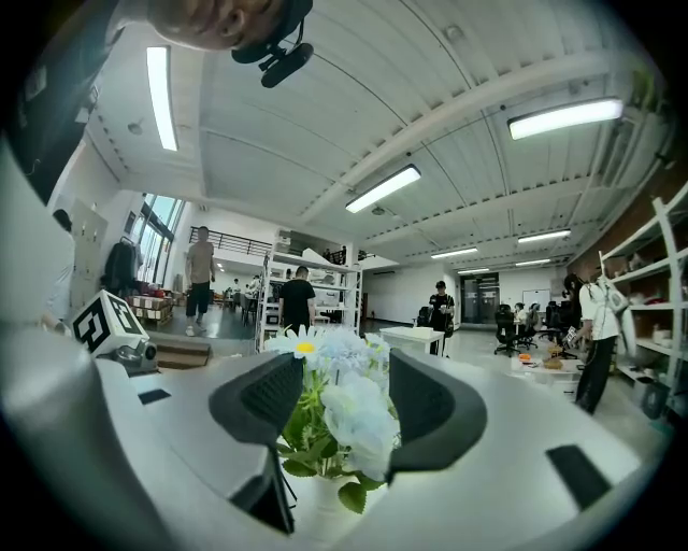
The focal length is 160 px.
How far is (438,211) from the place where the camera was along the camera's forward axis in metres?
2.786

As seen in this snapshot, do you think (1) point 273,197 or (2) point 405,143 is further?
(1) point 273,197

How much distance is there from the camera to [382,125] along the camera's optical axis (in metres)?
1.318

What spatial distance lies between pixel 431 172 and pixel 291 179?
2047 mm

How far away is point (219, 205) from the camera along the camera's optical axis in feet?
8.057

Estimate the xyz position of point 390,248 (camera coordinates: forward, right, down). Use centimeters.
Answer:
(485.4, 140.3, -72.0)

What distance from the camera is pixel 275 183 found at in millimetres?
2335

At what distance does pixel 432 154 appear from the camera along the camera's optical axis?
157.6cm

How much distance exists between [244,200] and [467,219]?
14.114ft

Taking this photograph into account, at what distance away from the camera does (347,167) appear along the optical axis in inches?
78.31

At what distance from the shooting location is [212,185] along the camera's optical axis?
2205 millimetres

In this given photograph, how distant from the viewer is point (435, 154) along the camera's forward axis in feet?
5.121

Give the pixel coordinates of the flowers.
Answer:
(345, 415)

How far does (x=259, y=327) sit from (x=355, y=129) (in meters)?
3.163

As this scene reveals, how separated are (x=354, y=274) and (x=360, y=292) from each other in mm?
543

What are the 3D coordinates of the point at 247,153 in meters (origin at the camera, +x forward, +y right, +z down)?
(1.671, -1.286, -1.561)

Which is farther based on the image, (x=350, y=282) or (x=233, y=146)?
(x=350, y=282)

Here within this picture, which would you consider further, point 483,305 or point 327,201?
point 483,305
